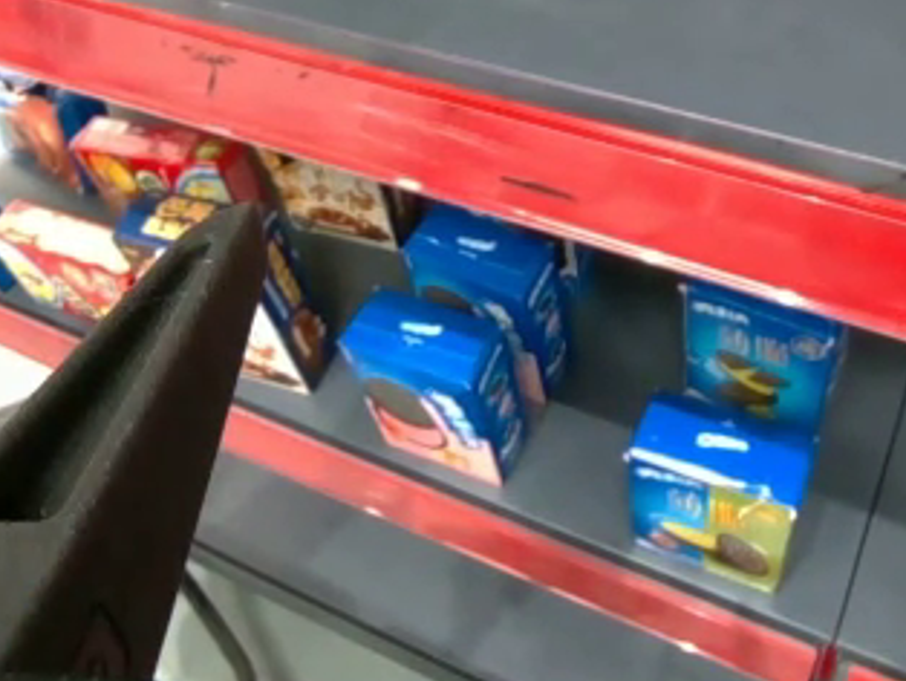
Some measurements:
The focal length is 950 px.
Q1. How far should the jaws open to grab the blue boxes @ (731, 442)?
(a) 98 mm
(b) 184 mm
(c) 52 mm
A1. a

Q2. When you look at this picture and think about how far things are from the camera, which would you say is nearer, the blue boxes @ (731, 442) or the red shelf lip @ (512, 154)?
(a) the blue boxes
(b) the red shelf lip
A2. b

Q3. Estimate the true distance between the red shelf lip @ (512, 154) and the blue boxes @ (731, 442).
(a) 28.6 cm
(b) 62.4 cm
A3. a

